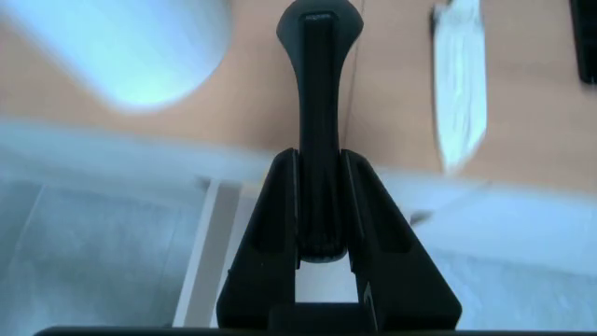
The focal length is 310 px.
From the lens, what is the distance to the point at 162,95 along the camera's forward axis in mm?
280

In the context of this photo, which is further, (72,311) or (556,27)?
(72,311)

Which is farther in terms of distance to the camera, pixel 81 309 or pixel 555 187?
pixel 81 309

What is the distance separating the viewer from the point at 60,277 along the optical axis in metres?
1.053

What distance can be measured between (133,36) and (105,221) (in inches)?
42.86

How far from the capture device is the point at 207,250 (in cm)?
52.0

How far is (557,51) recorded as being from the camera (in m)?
0.302

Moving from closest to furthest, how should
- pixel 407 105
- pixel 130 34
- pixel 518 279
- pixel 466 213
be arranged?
pixel 130 34 → pixel 407 105 → pixel 466 213 → pixel 518 279

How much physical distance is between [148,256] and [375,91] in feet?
3.327

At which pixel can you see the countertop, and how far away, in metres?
[372, 93], 0.299 metres

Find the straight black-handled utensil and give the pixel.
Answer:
[317,84]

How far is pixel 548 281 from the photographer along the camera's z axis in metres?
0.912

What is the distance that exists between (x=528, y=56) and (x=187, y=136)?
346 mm

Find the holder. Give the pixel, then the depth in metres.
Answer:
(141,47), 0.225 metres

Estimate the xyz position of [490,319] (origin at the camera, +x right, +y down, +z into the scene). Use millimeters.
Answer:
(568, 446, 897)

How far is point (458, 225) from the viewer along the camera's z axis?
0.549 metres

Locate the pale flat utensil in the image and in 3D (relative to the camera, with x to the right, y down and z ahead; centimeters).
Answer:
(460, 84), at (15.1, -7.8, 28.2)

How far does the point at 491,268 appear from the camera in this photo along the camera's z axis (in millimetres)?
932

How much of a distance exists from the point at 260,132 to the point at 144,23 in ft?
0.420

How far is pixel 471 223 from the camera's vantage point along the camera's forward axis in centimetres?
51.6

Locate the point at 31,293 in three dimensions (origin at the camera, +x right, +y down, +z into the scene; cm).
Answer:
(-91.9, 43.1, 104.8)
